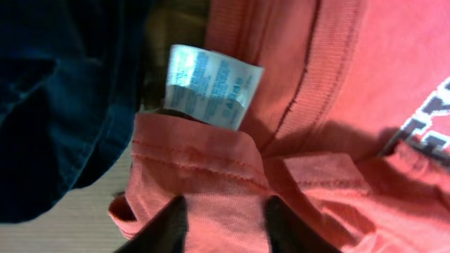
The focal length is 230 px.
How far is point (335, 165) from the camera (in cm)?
10.5
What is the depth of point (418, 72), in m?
0.10
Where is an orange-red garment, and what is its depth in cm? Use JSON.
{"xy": [352, 95], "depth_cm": 10.2}
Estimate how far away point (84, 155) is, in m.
0.08
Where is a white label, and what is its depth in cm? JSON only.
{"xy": [211, 83], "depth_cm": 9.5}
